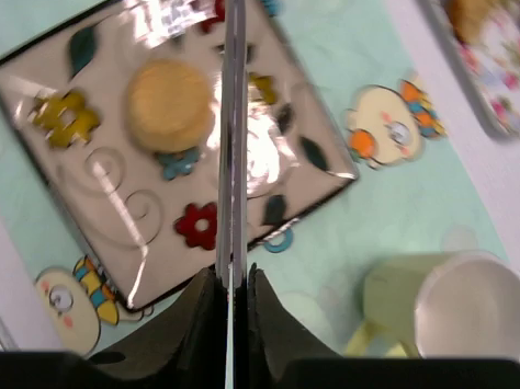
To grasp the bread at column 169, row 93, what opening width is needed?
5.8 cm

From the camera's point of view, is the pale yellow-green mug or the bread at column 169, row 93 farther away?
the bread

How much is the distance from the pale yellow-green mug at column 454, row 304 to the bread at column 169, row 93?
23.2 cm

